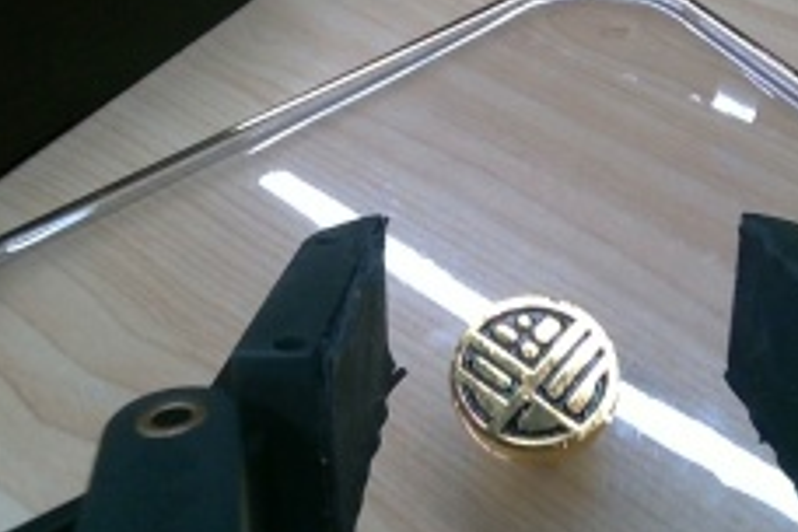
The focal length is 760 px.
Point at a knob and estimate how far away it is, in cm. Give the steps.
Position in the image: (537, 372)
Edge pixels: (453, 376), (617, 376)
Apparent size = 617 − 453 = 164 px
True size ≈ 3.1 cm
Depth = focal length × true size ÷ apparent size = 760 × 3.1 ÷ 164 = 14.4 cm
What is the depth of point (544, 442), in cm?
13.9
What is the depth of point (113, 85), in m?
0.243
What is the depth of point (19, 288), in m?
0.202
